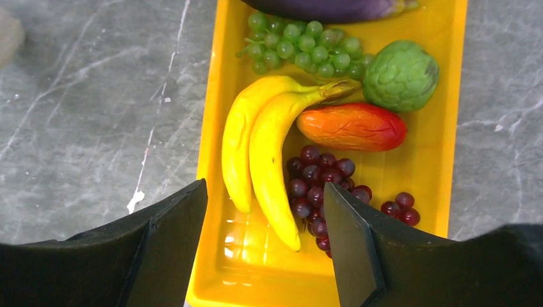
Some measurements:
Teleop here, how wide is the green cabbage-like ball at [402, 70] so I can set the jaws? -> around 6.7 centimeters
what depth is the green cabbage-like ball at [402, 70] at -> around 25.9 centimeters
